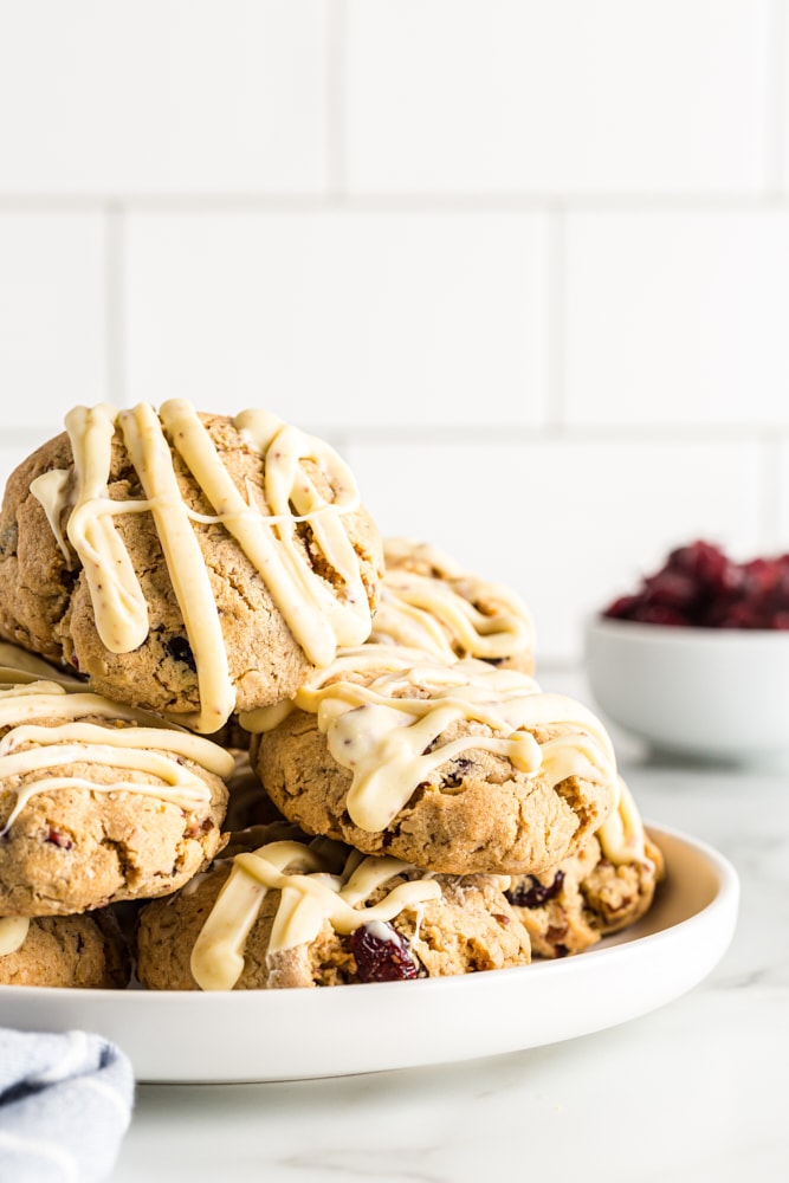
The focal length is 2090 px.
1. I need the length of the oatmeal cookie at pixel <325, 923>. Measure in centimeters.
7.2
